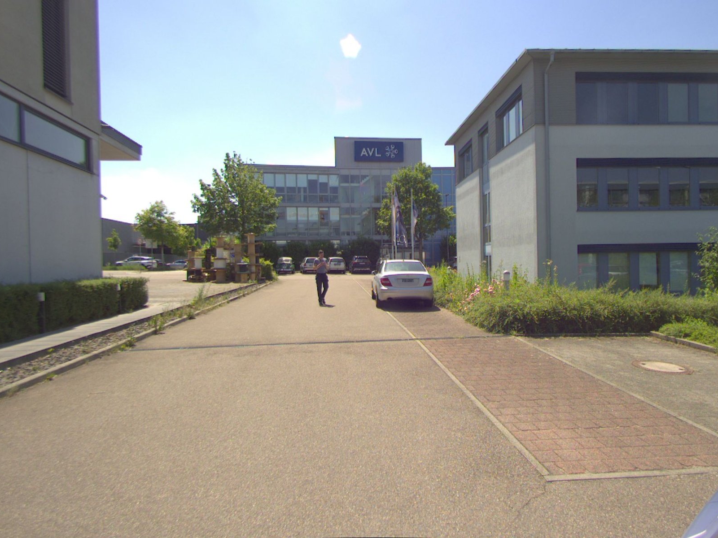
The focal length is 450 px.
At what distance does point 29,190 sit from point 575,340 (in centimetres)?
1162

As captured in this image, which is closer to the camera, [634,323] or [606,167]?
[634,323]

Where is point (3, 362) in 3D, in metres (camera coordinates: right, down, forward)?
(-4.65, 1.17, 6.07)

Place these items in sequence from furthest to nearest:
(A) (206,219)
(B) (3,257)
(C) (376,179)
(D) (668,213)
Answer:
1. (C) (376,179)
2. (A) (206,219)
3. (D) (668,213)
4. (B) (3,257)

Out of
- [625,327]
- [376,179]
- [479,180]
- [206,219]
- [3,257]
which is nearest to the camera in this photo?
[625,327]

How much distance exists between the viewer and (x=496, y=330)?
8.83 m

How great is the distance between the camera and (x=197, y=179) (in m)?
39.1

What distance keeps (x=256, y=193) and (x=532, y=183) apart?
26.0 metres

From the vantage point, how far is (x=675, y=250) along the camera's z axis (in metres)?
16.8

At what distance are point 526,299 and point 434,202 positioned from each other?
34.0 meters

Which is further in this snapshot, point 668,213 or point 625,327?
point 668,213

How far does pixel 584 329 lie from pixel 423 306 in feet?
17.2

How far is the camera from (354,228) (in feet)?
180

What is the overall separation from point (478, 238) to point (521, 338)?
1743 centimetres

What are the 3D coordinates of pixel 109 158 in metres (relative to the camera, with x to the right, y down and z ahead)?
(-8.51, -3.65, 15.62)

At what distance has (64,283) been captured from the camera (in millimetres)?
9282

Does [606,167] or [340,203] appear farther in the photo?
[340,203]

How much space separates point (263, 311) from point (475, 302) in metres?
6.11

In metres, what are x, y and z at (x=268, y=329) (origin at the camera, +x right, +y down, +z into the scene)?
(-1.94, 1.25, 9.68)

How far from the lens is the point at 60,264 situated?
1108 cm

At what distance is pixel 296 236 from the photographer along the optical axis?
163 feet

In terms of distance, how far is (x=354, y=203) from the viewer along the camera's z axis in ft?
167

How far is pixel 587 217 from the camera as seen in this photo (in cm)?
1657
